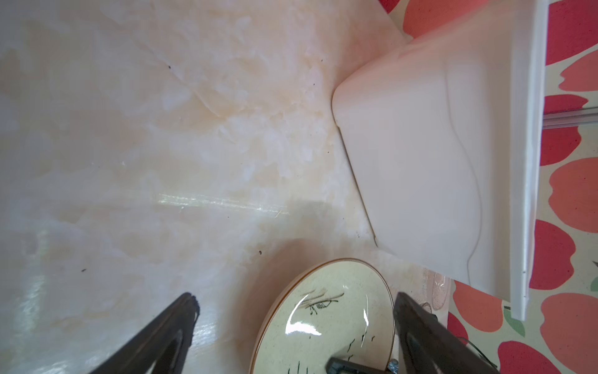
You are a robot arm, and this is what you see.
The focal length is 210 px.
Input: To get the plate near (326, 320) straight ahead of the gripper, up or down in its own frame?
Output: Down
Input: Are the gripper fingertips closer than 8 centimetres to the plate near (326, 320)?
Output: No
